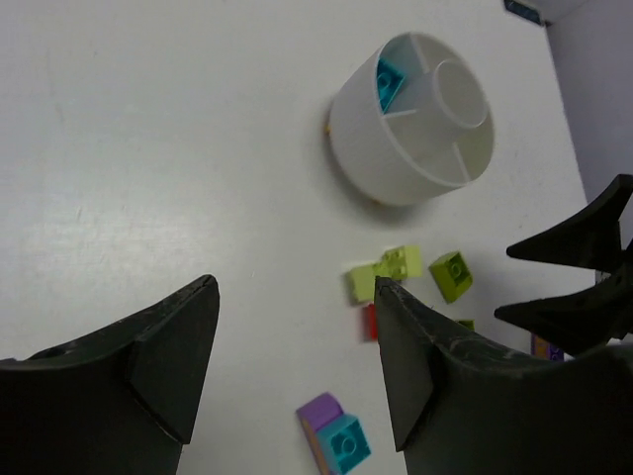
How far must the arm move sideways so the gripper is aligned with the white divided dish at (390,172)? Just about 2.9 inches right.
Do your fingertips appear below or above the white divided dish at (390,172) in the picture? The fingertips appear below the white divided dish at (390,172) in the picture.
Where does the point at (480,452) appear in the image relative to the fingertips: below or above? In the image, the point at (480,452) is below the fingertips.
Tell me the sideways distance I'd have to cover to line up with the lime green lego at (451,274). 6.2 inches right, roughly.
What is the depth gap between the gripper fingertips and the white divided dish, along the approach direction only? About 6.9 inches.
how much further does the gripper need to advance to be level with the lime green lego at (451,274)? About 6.1 inches, forward only.
